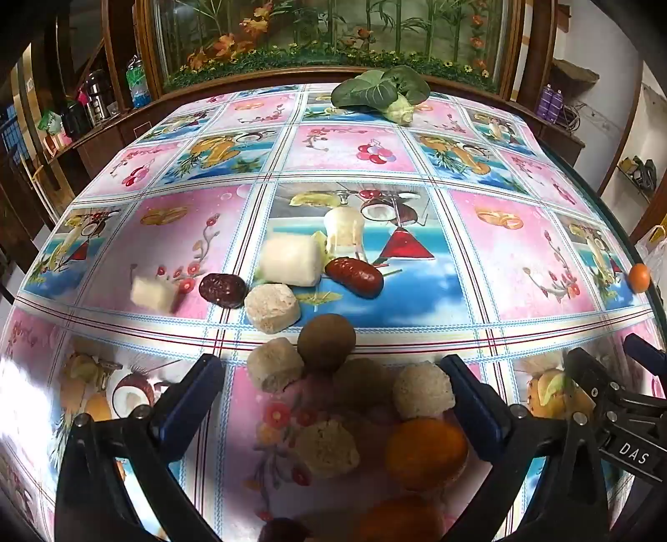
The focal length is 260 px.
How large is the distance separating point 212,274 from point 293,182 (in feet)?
0.37

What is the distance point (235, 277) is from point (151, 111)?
4.690 ft

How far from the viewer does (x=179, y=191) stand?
7.99 inches

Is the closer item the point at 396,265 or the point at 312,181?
the point at 396,265

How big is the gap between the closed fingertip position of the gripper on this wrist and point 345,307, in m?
0.02

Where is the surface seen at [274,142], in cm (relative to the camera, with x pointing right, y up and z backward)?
(-6.5, 15.8, -25.7)

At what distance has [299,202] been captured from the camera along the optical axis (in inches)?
7.30

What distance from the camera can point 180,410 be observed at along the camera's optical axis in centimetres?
6.7

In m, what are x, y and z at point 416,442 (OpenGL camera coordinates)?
(0.030, -0.056, -0.074)

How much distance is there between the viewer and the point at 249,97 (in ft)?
1.23

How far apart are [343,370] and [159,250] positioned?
0.514 ft

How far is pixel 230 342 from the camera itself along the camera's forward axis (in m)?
0.12

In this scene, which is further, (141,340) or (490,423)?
(141,340)

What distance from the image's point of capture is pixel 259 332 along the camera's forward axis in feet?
0.41

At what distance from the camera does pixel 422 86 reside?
285 millimetres

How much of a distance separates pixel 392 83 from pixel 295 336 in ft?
1.16

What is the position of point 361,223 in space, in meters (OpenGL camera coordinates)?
(0.021, 0.040, -0.172)

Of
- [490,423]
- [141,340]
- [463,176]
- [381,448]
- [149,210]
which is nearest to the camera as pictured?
[490,423]

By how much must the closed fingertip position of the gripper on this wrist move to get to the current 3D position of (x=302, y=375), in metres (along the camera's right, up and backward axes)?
(-0.013, -0.008, 0.019)

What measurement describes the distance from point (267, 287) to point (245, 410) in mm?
60

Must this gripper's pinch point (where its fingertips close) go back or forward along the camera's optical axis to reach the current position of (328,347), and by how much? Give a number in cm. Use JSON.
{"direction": "back", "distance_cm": 2.5}

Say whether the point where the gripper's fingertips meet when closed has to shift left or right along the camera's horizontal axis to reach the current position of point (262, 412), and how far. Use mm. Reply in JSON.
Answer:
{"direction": "left", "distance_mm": 30}

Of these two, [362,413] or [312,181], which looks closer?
[362,413]

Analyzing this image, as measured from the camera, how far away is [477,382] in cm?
8.2

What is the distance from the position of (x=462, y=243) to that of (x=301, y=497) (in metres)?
0.18

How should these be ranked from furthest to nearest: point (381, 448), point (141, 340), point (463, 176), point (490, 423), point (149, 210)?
point (463, 176) > point (149, 210) > point (141, 340) > point (381, 448) > point (490, 423)

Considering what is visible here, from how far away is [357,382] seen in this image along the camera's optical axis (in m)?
0.10
